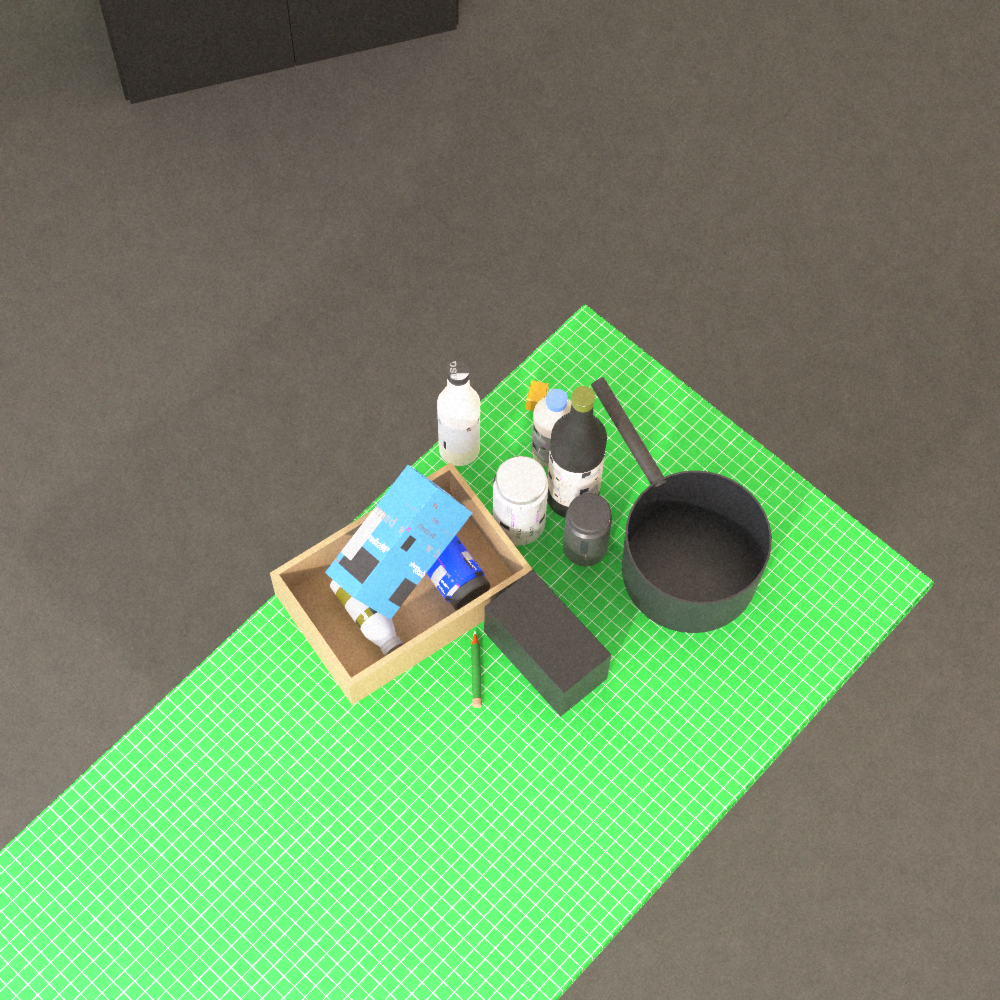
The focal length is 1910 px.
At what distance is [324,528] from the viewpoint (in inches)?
147.32

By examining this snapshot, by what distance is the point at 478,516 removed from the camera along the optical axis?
2.691 m

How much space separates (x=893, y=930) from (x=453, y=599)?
1.267m

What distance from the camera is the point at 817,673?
104.26 inches

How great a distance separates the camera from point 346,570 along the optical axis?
8.355ft

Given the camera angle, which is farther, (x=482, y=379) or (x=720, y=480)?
(x=482, y=379)

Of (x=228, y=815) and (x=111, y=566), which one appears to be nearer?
(x=228, y=815)

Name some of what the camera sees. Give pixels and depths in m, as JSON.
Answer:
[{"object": "jar", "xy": [587, 529], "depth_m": 2.605}, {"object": "box", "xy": [546, 642], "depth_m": 2.559}]

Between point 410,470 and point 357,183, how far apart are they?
167.0cm

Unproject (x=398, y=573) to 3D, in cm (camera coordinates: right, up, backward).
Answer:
(-13.6, -9.8, -256.2)

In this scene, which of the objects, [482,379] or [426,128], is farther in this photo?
[426,128]

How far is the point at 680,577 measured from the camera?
270.3 cm

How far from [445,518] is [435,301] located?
1.466 meters

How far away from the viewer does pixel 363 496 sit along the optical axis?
377.3 centimetres

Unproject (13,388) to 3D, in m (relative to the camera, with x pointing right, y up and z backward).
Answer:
(-0.983, 0.225, -3.865)

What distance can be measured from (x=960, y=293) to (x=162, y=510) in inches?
66.95

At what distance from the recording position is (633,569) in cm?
260.2

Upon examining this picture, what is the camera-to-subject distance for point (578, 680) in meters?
2.537
